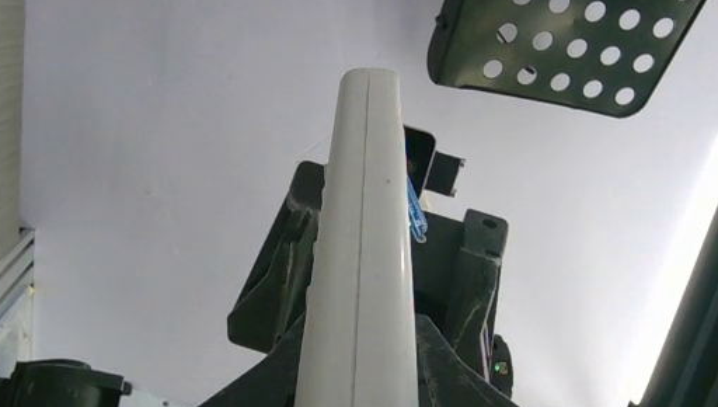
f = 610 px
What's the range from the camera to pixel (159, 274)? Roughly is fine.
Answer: roughly 789 millimetres
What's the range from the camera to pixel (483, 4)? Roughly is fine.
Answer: roughly 651 millimetres
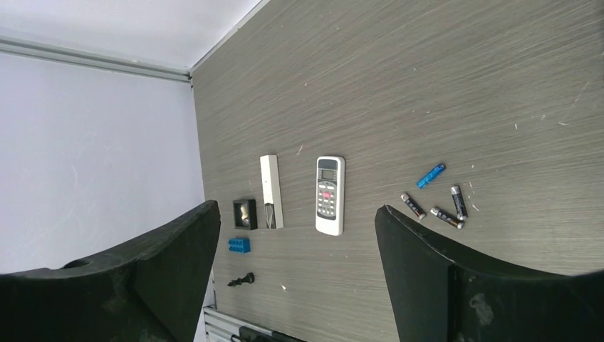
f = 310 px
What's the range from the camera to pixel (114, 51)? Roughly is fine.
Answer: roughly 826 millimetres
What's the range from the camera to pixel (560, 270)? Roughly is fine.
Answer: roughly 318 millimetres
